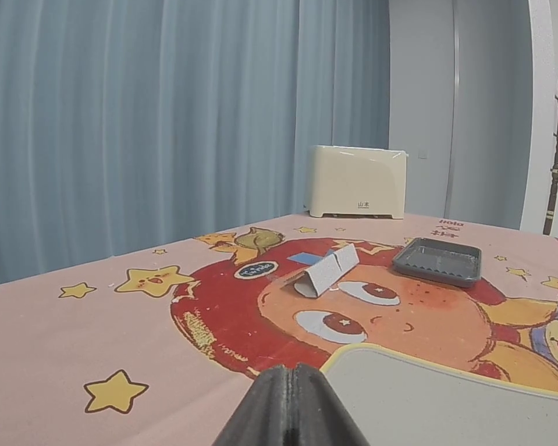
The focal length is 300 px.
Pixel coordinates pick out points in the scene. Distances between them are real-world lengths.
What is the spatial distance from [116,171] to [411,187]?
249.9cm

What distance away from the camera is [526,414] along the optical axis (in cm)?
12.4

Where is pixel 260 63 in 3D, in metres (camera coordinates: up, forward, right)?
(0.705, 1.243, -0.083)

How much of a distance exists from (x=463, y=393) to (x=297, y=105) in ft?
5.046

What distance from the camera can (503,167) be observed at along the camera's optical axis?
212.2 centimetres

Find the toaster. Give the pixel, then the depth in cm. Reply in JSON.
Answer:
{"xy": [355, 181], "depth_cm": 66.0}

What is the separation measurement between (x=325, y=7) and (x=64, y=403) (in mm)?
2037

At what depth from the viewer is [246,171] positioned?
1.316m

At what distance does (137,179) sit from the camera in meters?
0.903

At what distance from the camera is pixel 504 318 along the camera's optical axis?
0.236m

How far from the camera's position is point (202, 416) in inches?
5.54

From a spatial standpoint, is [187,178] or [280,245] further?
[187,178]

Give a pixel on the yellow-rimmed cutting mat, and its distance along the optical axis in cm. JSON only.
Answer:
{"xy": [468, 402], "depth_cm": 14.2}

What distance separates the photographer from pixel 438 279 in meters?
0.320

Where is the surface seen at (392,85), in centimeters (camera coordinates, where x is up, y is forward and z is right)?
(130.0, 260.2, 106.9)

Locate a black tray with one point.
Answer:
(437, 260)

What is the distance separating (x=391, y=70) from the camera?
2.584 meters

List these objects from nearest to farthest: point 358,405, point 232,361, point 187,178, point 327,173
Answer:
point 358,405
point 232,361
point 327,173
point 187,178

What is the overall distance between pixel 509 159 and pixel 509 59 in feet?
2.788

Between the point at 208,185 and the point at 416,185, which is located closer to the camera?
the point at 208,185
